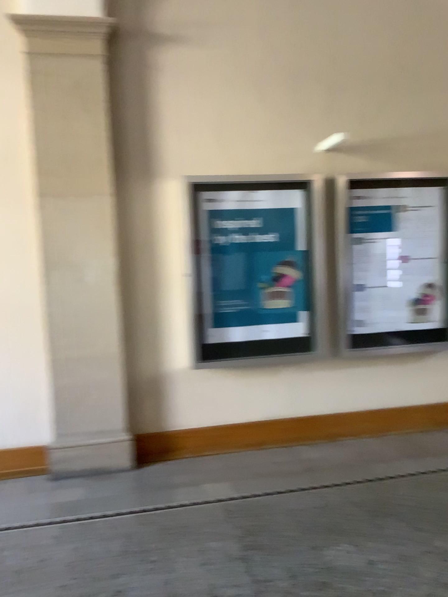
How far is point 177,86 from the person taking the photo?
12.5 feet

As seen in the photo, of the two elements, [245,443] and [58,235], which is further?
[245,443]

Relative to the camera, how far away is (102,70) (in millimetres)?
3670

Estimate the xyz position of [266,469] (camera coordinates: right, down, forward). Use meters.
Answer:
(0.32, 1.30, 3.69)

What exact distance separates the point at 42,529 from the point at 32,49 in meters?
3.14

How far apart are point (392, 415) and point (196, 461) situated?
1.79 m

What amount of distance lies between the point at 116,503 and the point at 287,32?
12.2 feet

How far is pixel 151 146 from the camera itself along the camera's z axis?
12.5 feet

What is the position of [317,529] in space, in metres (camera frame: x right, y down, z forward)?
(0.54, 1.36, 2.87)

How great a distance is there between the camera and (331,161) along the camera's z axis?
414 cm

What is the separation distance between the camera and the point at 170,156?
152 inches

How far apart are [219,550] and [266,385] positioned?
1.63m

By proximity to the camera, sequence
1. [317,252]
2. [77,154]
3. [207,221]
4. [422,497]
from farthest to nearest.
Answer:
[317,252]
[207,221]
[77,154]
[422,497]

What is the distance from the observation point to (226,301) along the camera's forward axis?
13.0 feet

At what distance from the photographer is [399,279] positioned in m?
4.23

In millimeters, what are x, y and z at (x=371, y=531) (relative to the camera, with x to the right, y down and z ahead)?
(835, 1354, 2820)

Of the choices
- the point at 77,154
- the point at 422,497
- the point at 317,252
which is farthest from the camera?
the point at 317,252

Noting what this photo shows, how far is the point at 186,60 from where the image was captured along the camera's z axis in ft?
12.5

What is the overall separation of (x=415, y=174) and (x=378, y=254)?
722 mm

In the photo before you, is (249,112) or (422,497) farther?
(249,112)

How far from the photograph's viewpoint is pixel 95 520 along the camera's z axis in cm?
306

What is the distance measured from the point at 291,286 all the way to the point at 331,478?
1.48 metres

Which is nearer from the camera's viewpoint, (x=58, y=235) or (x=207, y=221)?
(x=58, y=235)
